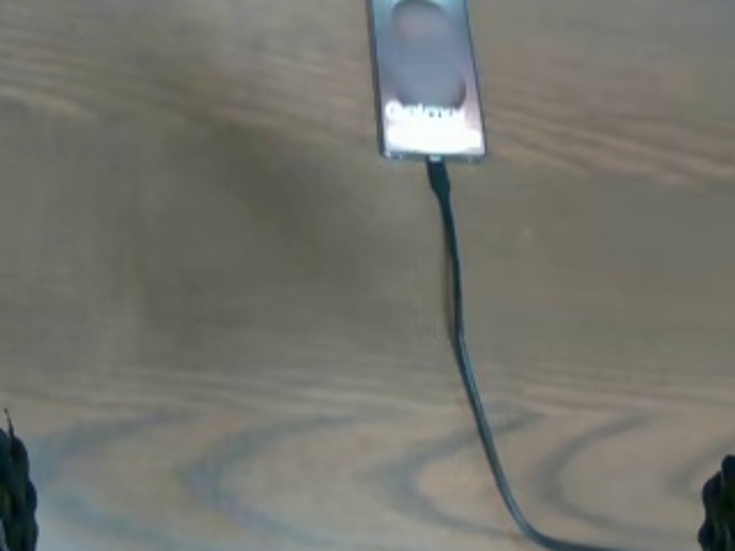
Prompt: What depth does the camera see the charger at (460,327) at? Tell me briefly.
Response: Maybe 18.9 inches.

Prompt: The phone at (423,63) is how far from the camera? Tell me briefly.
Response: Around 20.9 inches.

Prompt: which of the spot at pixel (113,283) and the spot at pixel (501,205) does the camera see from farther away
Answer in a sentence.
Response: The more distant is the spot at pixel (501,205).

